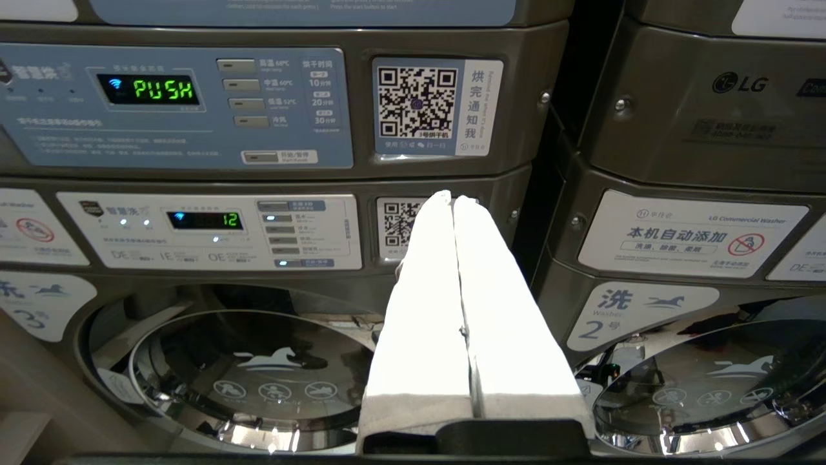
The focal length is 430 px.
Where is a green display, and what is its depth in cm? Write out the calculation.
Location: (164, 89)
Edge pixels: (102, 89), (194, 90)
Span in the image = sqrt((194 - 102)^2 + (90 - 89)^2) = 92 px
Physical span ≈ 7.0 cm
Distance from the camera = focal length * physical span / span in the image = 430 * 7.0 / 92 = 32.7 cm
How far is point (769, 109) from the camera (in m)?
0.331
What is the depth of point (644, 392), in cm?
69.3
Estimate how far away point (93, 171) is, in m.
0.371
